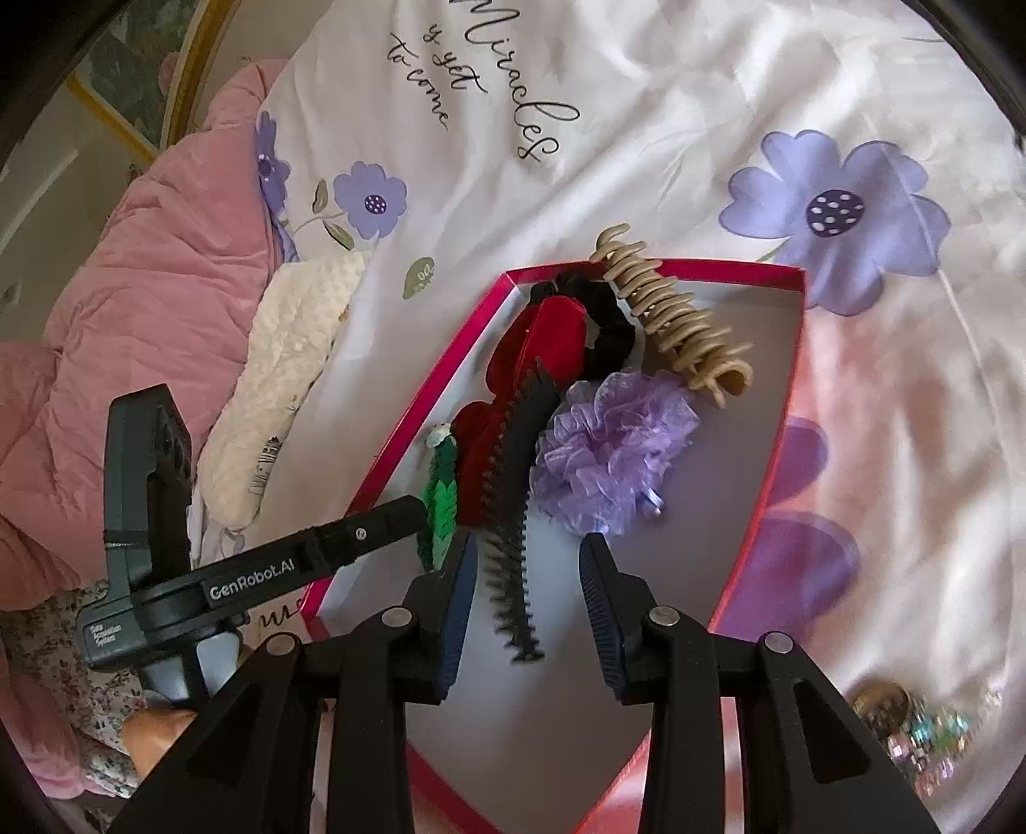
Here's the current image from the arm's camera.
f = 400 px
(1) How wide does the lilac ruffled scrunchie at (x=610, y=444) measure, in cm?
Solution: 7.4 centimeters.
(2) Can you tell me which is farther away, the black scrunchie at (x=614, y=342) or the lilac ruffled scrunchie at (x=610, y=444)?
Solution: The black scrunchie.
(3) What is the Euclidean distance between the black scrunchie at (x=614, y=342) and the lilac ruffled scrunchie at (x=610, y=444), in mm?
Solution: 75 millimeters.
